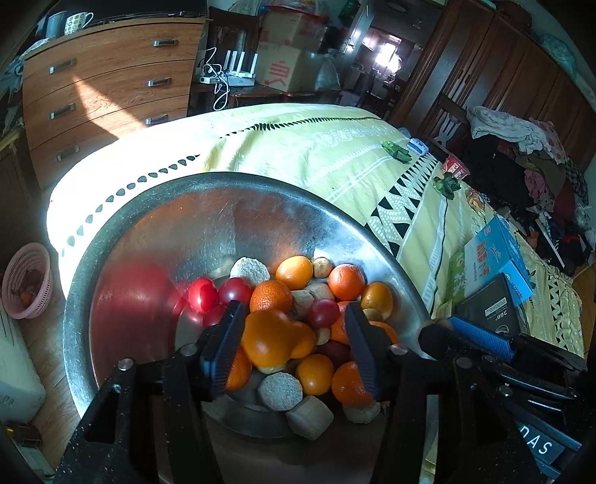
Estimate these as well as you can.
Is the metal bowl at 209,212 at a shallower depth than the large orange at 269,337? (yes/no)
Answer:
no
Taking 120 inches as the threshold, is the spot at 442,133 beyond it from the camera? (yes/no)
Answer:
no
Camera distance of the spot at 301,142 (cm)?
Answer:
about 47.6 centimetres
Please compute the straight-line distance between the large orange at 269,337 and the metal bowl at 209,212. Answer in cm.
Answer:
about 11.6 centimetres
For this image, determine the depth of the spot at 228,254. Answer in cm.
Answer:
about 22.2 centimetres
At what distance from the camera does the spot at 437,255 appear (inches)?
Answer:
about 15.4 inches
